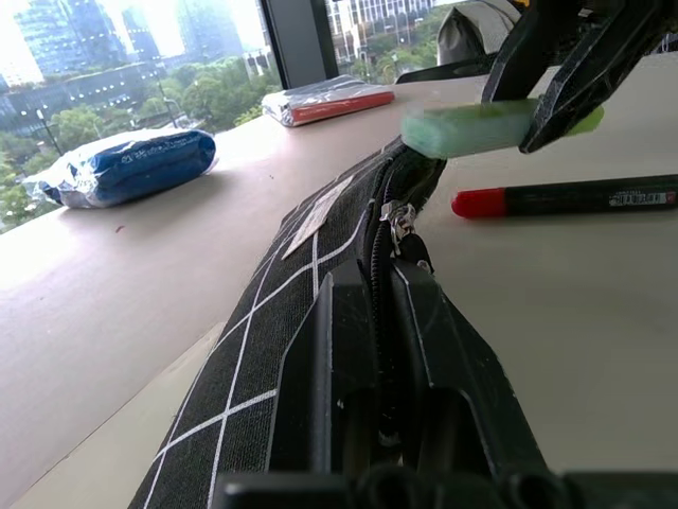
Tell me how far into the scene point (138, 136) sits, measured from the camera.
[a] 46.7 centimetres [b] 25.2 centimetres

a

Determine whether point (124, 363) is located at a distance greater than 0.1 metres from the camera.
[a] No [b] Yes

b

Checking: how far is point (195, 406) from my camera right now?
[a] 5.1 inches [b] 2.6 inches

a

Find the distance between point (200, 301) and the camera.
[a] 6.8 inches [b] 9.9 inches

b

